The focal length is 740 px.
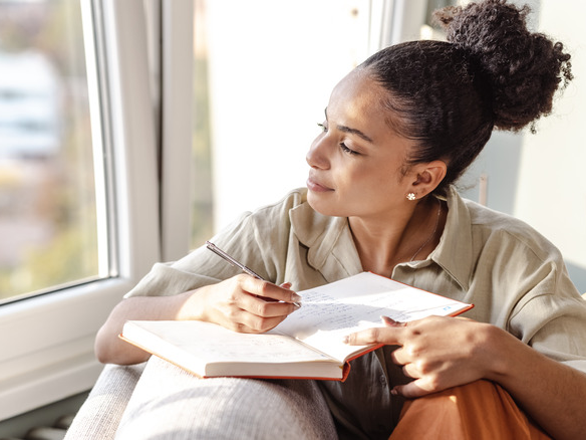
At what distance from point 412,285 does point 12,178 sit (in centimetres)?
97

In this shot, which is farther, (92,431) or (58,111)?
(58,111)

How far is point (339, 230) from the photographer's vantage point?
1427mm

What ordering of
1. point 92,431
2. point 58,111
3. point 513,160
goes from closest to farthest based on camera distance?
point 92,431, point 58,111, point 513,160

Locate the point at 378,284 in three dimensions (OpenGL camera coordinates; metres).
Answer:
(0.14, -0.11, -1.24)

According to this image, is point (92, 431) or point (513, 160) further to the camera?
point (513, 160)

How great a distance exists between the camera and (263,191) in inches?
94.5

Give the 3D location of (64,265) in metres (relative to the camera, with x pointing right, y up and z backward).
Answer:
(-0.59, -0.12, -1.91)

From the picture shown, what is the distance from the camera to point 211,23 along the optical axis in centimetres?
201

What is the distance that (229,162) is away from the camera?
223 cm

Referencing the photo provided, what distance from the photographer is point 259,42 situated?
2.18 meters

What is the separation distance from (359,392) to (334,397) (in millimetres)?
65

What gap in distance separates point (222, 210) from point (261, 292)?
1.22 meters

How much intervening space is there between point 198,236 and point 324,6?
820 mm

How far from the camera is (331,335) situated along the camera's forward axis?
1096 millimetres

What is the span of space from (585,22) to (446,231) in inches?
35.0

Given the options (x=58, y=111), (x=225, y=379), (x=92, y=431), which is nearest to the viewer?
(x=225, y=379)

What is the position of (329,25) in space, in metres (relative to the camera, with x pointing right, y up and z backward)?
(0.12, 0.62, -2.35)

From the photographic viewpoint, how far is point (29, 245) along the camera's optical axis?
1794 mm

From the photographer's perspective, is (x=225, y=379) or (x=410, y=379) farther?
(x=410, y=379)

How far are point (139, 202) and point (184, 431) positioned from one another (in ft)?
3.77

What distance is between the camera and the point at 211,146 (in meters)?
2.14

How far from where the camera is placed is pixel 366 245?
4.79ft
